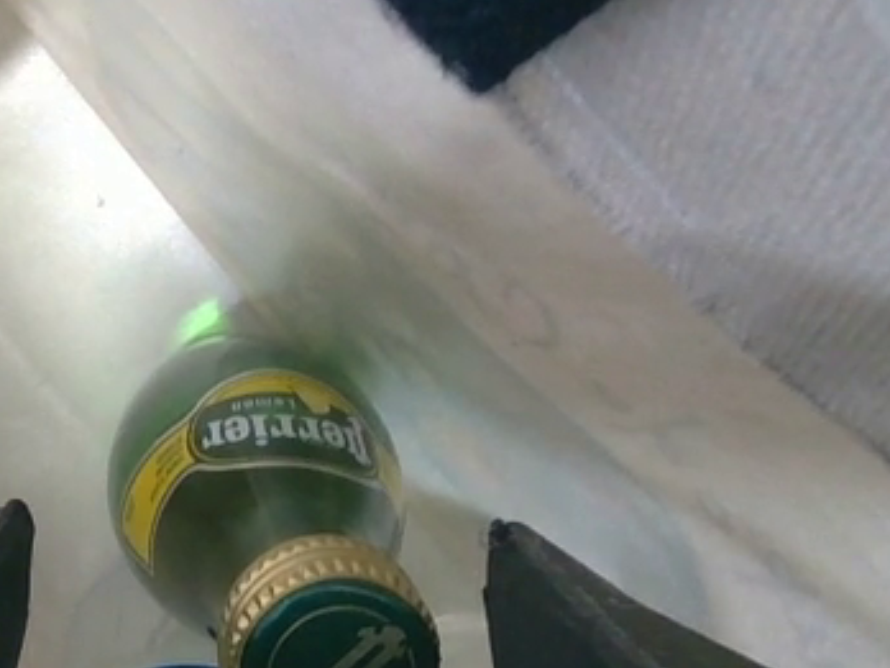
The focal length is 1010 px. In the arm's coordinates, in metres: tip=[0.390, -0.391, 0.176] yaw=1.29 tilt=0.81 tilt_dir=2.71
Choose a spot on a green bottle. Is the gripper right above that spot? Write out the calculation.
Green bottle: pixel (257, 474)
Going straight down, the gripper lands at: (256, 537)
Offset right in the image: about 0.002 m
Offset up in the image: about 0.007 m
Image right, in the arm's axes = (cos(yaw), sin(yaw)) = (cos(1.29), sin(1.29)) = (0.277, 0.961)
Image up, in the arm's axes = (-sin(yaw), cos(yaw)) = (-0.961, 0.277)
Move = offset right * image right + offset up * image up = 0.002 * (0.277, 0.961) + 0.007 * (-0.961, 0.277) = (-0.006, 0.004) m
Goal = tip + move = (0.390, -0.391) + (-0.006, 0.004) = (0.384, -0.387) m
Distance to move = sqrt((-0.006)^2 + 0.004^2) = 0.007 m
Lined up (within 0.02 m)? 0.007 < 0.02, so yes
